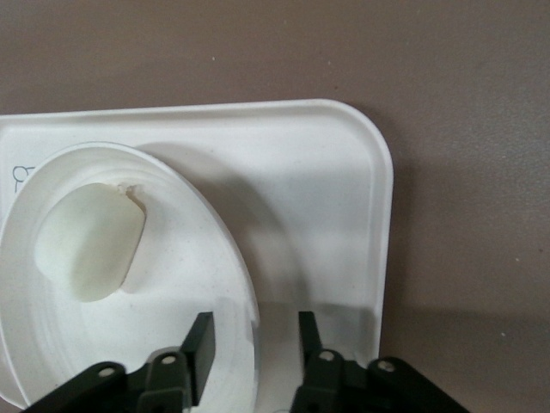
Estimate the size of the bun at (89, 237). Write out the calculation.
Actual size ≈ 6.2 cm
Edge pixels: (65, 292), (112, 186)
Size in pixels = √((112 - 65)² + (292 - 186)²) = 116 px
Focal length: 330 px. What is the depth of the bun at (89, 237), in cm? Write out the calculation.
Distance from the camera = focal length × actual size / size in pixels = 330 × 6.2 / 116 = 17.6 cm
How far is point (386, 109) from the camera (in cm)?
14.9
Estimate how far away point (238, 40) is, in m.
0.175
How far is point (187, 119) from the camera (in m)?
0.190
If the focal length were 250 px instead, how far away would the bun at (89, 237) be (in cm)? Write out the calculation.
Distance from the camera = focal length × actual size / size in pixels = 250 × 6.2 / 116 = 13.4 cm
